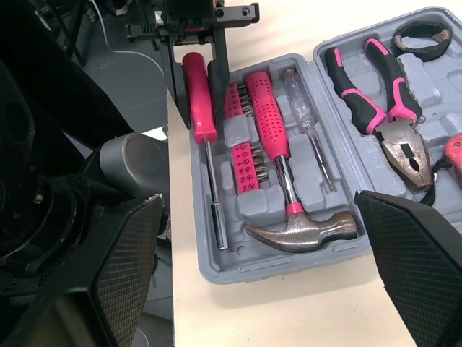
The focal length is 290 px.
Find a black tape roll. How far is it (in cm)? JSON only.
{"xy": [434, 30], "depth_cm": 24.8}
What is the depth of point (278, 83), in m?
0.274
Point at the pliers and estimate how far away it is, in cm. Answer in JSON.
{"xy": [403, 146], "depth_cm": 19.9}
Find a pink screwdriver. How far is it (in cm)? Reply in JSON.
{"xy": [206, 134], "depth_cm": 22.4}
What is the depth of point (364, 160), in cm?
20.3
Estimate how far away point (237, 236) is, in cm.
20.6
